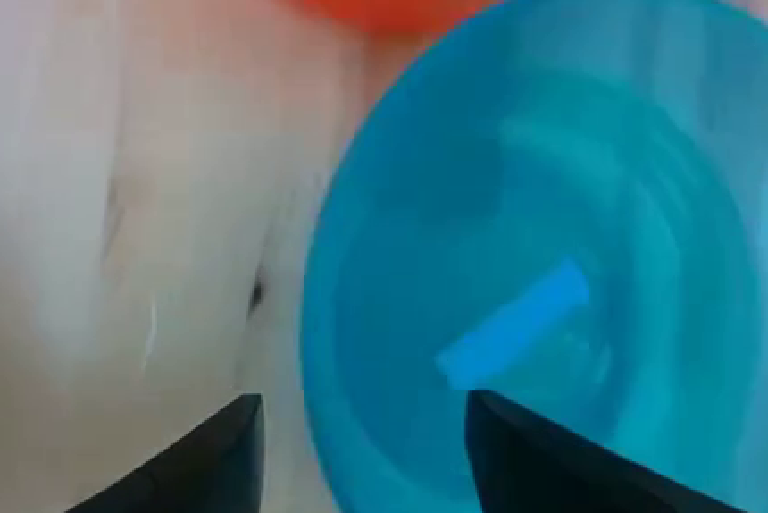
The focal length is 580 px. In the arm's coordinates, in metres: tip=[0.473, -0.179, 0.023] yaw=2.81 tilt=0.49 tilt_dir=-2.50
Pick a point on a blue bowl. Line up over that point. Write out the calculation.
Blue bowl: pixel (595, 247)
Where the gripper would land: (331, 408)
Offset right in the image ~ 0.070 m
Offset up in the image ~ 0.038 m
Image right, in the arm's axes = (cos(yaw), sin(yaw)) = (cos(2.81), sin(2.81)) = (-0.946, 0.326)
Image up, in the arm's axes = (-sin(yaw), cos(yaw)) = (-0.326, -0.946)
Move = offset right * image right + offset up * image up = 0.070 * (-0.946, 0.326) + 0.038 * (-0.326, -0.946) = (-0.079, -0.013) m
New position = tip + move = (0.473, -0.179) + (-0.079, -0.013) = (0.394, -0.192) m
Length of the move = sqrt((-0.079)**2 + (-0.013)**2) = 0.080 m
Lined up before the move (within 0.02 m)? 0.080 >= 0.02, so no
